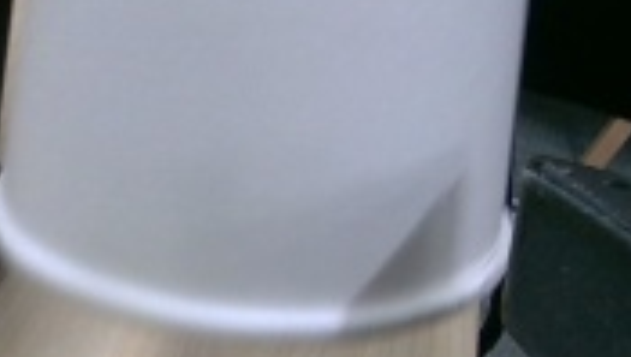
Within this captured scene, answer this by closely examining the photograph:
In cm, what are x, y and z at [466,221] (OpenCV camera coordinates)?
(1.9, 0.5, 10.9)

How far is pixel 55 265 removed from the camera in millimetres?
104

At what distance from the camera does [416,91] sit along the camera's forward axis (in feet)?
0.33

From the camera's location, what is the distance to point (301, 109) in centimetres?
9.6

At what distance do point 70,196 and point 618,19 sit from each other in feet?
4.80

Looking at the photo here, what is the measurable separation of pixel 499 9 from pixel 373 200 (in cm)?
3.0

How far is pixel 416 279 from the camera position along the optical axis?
0.11 m

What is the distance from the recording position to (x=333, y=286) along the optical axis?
0.10 metres

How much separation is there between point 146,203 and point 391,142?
32 millimetres

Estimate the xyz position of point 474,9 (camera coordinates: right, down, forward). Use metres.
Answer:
(0.019, -0.021, 0.104)

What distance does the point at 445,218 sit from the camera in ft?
0.36

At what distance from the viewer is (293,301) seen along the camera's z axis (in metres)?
0.10

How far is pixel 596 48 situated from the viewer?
1.48 meters

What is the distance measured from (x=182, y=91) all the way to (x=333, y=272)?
3.0 centimetres

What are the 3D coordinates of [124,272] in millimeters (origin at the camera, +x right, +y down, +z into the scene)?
(-25, 12, 101)

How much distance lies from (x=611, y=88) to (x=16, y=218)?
152.5 cm

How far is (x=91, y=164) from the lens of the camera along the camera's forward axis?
0.326ft

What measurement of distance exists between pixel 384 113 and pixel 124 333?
163mm
